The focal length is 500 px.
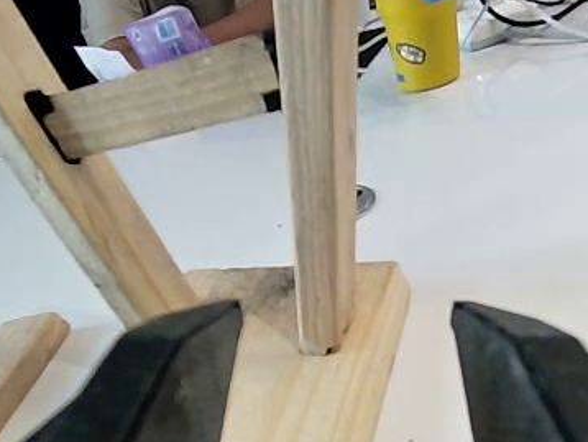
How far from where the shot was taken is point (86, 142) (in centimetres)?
21.5

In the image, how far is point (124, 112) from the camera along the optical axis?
0.677 feet

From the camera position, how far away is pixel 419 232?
1.024 feet

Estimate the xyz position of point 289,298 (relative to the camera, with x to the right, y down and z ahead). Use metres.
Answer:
(-0.002, 0.039, 0.250)

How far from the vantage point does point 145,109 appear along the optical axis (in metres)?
0.20

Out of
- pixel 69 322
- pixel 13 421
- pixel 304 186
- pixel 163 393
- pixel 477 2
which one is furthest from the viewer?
pixel 477 2

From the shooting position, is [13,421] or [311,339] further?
[13,421]

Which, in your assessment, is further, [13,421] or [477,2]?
[477,2]

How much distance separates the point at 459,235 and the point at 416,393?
122mm

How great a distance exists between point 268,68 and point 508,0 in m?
0.57

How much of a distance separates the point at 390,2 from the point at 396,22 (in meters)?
0.02

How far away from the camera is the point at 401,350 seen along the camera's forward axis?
0.23m

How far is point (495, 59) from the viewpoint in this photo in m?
0.56

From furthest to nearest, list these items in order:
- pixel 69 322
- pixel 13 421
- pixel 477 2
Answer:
pixel 477 2 → pixel 69 322 → pixel 13 421

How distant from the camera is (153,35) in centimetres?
76.9

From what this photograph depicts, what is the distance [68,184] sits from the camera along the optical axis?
21.6 cm

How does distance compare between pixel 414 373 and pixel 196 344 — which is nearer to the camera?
pixel 196 344

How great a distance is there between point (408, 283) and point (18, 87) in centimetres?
19.4

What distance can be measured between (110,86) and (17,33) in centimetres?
5.2

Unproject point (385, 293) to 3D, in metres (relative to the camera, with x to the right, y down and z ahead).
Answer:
(0.043, 0.034, 0.231)

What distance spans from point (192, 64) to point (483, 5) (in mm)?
529

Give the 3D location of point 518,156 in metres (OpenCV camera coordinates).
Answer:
(0.161, -0.045, 0.358)

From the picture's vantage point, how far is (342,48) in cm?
16.3
